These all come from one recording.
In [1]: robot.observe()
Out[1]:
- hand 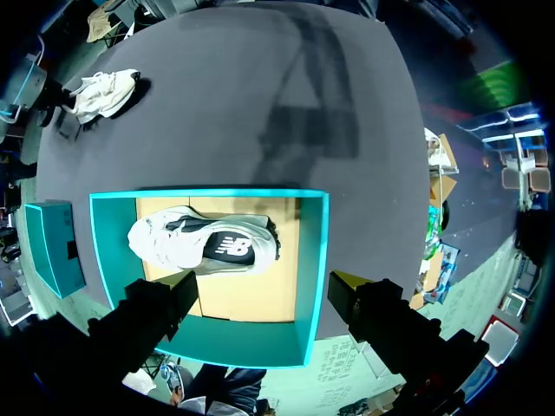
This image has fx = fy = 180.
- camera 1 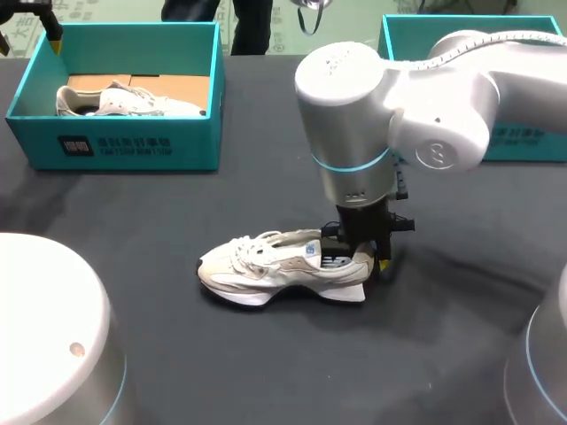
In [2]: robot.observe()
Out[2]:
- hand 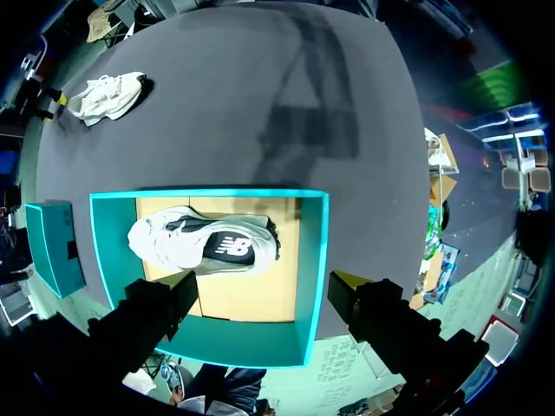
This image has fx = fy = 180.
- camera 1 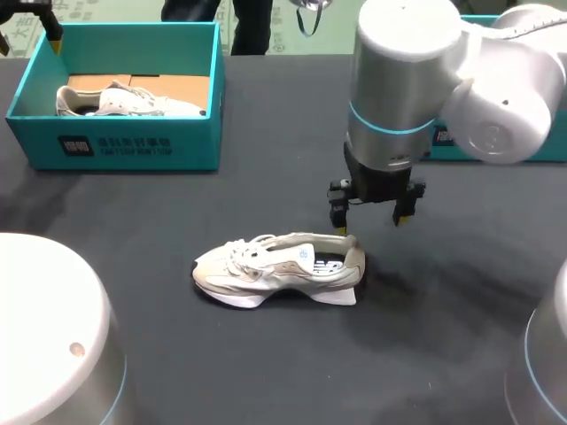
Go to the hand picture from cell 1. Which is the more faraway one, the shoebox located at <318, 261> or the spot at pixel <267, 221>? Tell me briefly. the spot at pixel <267, 221>
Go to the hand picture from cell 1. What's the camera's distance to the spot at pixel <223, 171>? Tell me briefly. 334 millimeters or so.
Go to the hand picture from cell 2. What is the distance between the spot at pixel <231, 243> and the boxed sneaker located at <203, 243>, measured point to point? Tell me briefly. It's about 67 millimeters.
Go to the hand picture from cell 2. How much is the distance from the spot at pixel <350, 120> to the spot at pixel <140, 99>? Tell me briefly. Best guess: 501 millimeters.
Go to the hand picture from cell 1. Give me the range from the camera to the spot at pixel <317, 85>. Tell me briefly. 320 millimeters.
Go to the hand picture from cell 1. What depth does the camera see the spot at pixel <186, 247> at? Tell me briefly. I'd estimate 234 millimeters.
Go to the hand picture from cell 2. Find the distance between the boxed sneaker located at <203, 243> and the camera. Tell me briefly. It's 232 millimeters away.
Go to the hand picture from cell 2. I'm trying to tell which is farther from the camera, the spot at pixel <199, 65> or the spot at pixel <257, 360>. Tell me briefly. The spot at pixel <199, 65>, by depth.
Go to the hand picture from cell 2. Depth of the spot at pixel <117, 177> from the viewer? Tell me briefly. Its depth is about 329 millimeters.
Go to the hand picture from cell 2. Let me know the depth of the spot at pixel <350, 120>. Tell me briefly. That's 329 millimeters.
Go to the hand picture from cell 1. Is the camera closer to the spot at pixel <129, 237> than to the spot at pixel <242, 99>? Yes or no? yes
